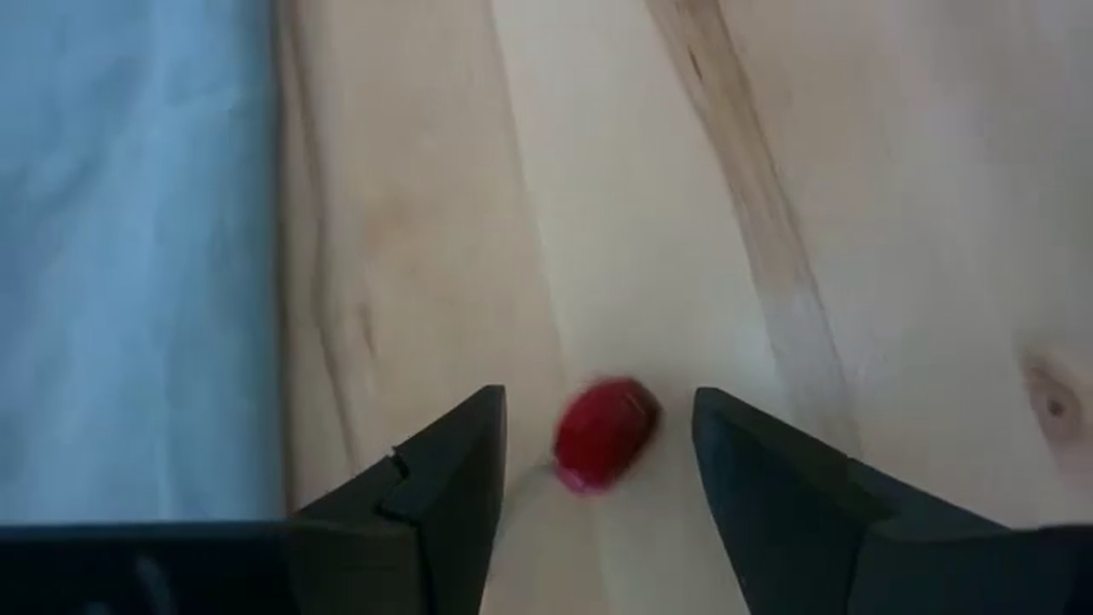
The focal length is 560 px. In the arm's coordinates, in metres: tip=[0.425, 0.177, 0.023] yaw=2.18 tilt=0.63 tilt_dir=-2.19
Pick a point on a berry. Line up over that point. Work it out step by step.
Berry: at (602, 434)
Going straight down, the gripper lands at: (602, 411)
Error right in the picture ≈ 0.000 m
Error up in the picture ≈ -0.005 m
Picture right, in the arm's axes = (cos(yaw), sin(yaw)) = (cos(2.18), sin(2.18)) = (-0.572, 0.820)
Picture up, in the arm's axes = (-sin(yaw), cos(yaw)) = (-0.820, -0.572)
Move = error right × picture right + error up × picture up = 0.000 × (-0.572, 0.820) + (-0.005) × (-0.820, -0.572) = (0.004, 0.003) m
New position = tip + move = (0.425, 0.177) + (0.004, 0.003) = (0.429, 0.180) m
Distance to move = √(0.004² + 0.003²) = 0.005 m
Lined up to begin with (within 0.02 m)? 0.005 < 0.02, so yes
